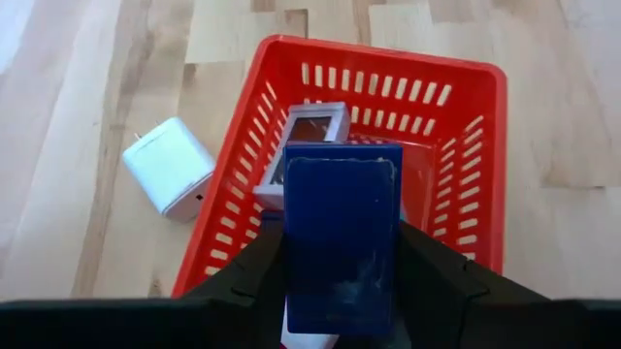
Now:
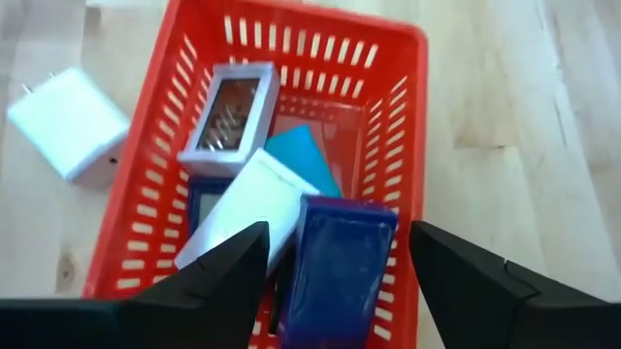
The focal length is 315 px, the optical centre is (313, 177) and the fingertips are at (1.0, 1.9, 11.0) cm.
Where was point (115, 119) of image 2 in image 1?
[204, 161]
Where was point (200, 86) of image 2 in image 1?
[276, 125]
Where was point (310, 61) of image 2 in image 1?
[381, 101]
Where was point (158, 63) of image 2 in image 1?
[243, 106]
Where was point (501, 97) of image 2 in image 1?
[596, 133]
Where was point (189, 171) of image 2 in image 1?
[262, 203]
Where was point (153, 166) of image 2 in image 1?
[232, 198]
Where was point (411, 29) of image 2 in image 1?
[489, 68]
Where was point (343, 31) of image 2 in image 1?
[417, 72]
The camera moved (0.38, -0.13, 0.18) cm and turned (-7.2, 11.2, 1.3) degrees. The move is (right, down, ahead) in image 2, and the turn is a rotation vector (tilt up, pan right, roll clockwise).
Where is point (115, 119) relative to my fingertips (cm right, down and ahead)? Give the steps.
Same point in image 1: (204, 161)
Lens distortion: small
Corrected for the turn = (204, 161) rotated by (7.2, -11.2, -1.3) degrees = (126, 121)
Parallax in x = 126 - 115 = 11 px
Pixels from centre = 126 - 313 = -187 px
Depth = (focal length * move right - pixels from centre * move ahead) / parallax = (315 * 0.38 - (-187) * 0.18) / 11 = (119.7 - (-33.66)) / 11 = 153.36 / 11 = 13.9 cm
Right of the camera = (x - centre x) * depth / focal length = (115 - 313) * 13.9 / 315 = -8.7 cm
Down from the camera = (y - centre y) * depth / focal length = (119 - 177) * 13.9 / 315 = -2.6 cm
From the fingertips = (right, down, depth) - fingertips = (-8.7, -2.6, 13.9) - (1.0, 1.9, 11.0) = (-9.7, -4.5, 2.9) cm
Would the fingertips close on that exact spot? no
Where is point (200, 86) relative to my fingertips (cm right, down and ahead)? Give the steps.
Same point in image 1: (276, 125)
Lens distortion: small
Corrected for the turn = (276, 125) rotated by (7.2, -11.2, -1.3) degrees = (207, 81)
Parallax in x = 207 - 200 = 7 px, too small to triangulate
Depth by eye: about 15.5 cm
Right of the camera = (x - centre x) * depth / focal length = (200 - 313) * 15.5 / 315 = -5.6 cm
Down from the camera = (y - centre y) * depth / focal length = (86 - 177) * 15.5 / 315 = -4.5 cm
From the fingertips = (right, down, depth) - fingertips = (-5.6, -4.5, 15.5) - (1.0, 1.9, 11.0) = (-6.6, -6.4, 4.5) cm
Would the fingertips close on that exact spot? no
